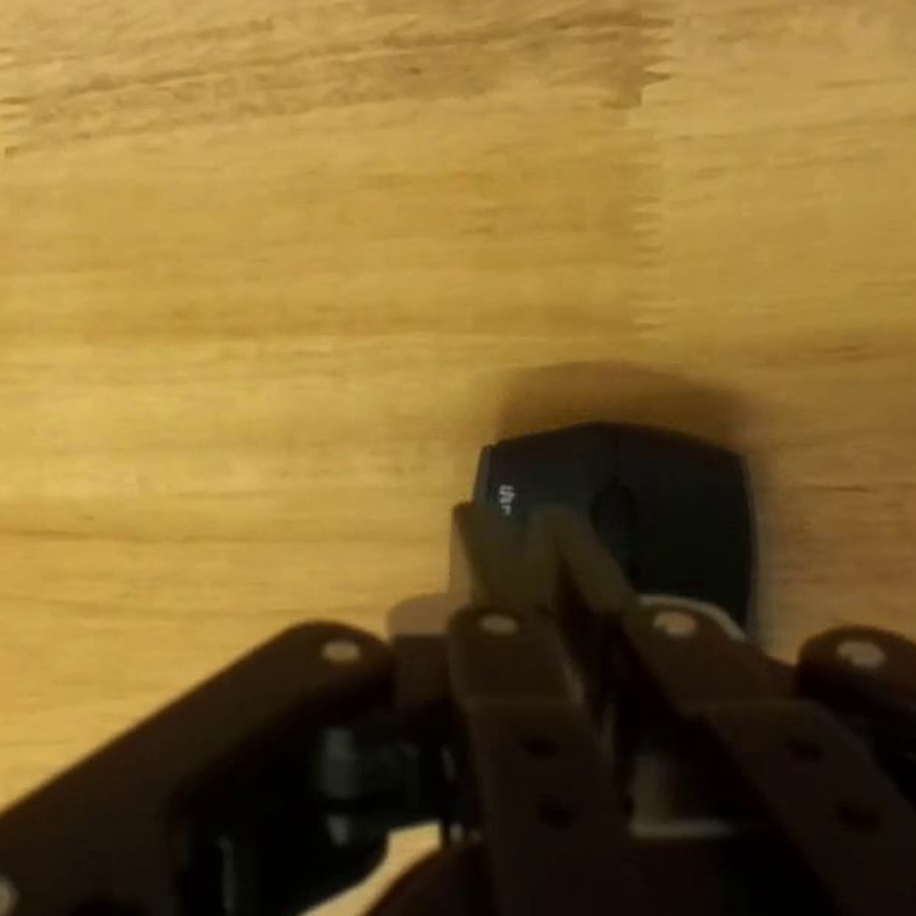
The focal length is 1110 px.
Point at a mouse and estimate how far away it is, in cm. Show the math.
Location: (659, 483)
Edges: (488, 446), (754, 547)
Span in the image = √((754 - 488)² + (547 - 446)²) = 285 px
True span ≈ 5.4 cm
Depth = focal length · true span / span in the image = 1110 · 5.4 / 285 = 21.0 cm
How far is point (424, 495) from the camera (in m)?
0.25
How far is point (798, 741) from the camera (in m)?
0.10
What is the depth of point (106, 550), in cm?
26.8
